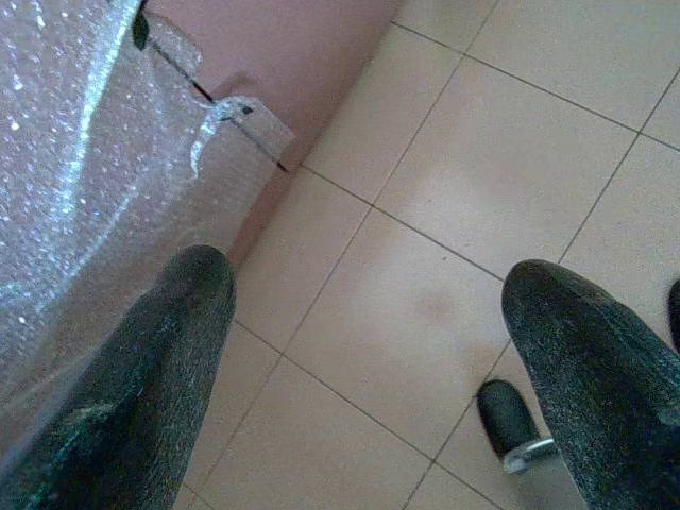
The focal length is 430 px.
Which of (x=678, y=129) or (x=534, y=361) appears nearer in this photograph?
(x=534, y=361)

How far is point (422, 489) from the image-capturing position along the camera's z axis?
65.2 centimetres

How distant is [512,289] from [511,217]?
23.75 inches

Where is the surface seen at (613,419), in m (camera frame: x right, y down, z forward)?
(0.042, 0.025, 0.065)

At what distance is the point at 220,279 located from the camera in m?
0.094

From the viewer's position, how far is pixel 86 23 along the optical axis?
0.240m

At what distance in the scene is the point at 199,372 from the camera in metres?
0.079

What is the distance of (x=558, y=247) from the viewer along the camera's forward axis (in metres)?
0.637

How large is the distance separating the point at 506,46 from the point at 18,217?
69.3cm

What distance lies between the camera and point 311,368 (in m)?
0.707

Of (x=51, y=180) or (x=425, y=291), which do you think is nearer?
(x=51, y=180)

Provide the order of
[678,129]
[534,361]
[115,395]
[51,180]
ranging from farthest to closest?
1. [678,129]
2. [51,180]
3. [534,361]
4. [115,395]

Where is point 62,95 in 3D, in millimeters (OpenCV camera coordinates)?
(-161, -94, 248)

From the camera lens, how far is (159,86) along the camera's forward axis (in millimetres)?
332

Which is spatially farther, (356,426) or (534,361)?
(356,426)

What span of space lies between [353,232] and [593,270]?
1.197ft

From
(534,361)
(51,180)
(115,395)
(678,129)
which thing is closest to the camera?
(115,395)

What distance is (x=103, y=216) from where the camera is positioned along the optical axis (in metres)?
0.348

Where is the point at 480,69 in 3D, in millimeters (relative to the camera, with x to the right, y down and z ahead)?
(225, -300, 684)

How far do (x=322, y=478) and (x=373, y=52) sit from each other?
0.709 m

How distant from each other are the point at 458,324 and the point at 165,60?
1.723 ft

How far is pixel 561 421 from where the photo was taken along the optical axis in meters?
0.081

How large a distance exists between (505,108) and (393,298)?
346mm
